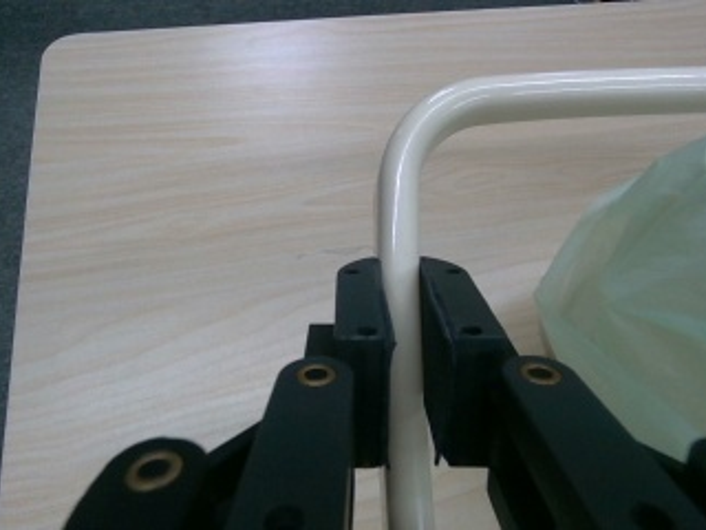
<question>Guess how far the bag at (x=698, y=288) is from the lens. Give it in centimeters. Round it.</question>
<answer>That's 14 cm.</answer>
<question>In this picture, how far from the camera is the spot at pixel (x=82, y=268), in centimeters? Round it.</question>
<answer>Around 27 cm.</answer>
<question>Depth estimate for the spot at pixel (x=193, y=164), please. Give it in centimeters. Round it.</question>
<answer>Estimated at 31 cm.</answer>
